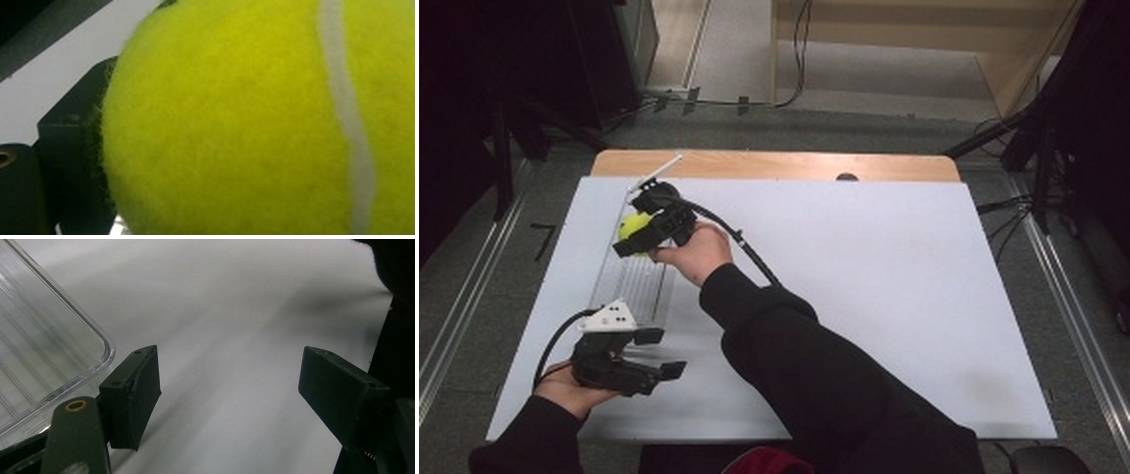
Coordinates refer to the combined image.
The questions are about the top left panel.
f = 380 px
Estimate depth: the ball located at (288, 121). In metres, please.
0.053 m.
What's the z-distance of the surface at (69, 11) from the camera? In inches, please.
I'd say 47.6 in.
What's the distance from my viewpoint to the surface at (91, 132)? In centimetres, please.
7.5 cm, roughly.
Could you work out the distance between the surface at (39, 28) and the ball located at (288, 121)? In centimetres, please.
Roughly 133.0 cm in a straight line.
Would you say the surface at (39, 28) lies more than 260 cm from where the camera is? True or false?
false
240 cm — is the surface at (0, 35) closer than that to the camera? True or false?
true
